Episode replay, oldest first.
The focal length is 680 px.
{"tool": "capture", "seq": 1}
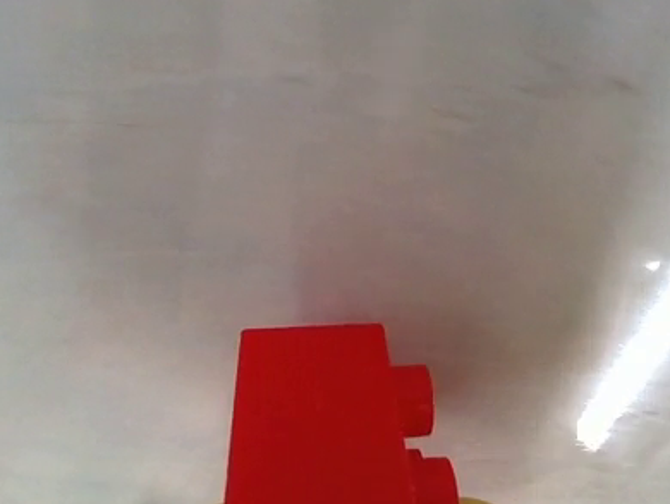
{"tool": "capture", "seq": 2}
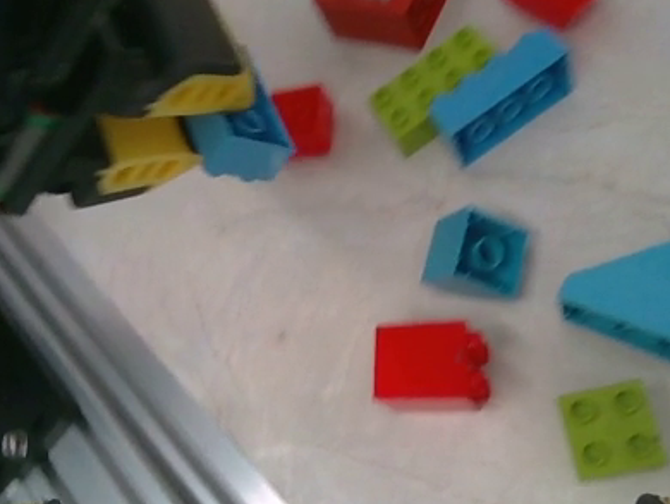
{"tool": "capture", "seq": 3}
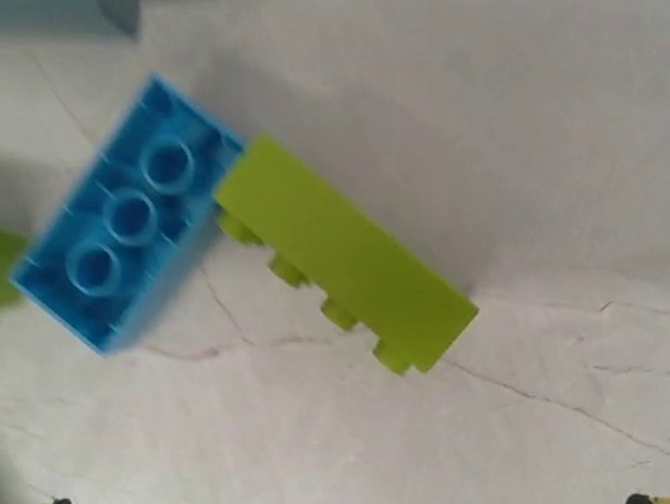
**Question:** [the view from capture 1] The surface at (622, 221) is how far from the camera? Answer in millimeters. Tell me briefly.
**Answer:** I'd say 83 millimetres.

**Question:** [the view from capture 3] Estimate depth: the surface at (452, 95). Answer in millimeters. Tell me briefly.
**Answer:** I'd say 180 millimetres.

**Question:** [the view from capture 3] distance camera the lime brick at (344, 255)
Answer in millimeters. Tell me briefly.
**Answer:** The depth is 151 millimetres.

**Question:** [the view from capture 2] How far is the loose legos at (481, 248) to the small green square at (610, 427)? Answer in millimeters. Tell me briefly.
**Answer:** About 90 millimetres.

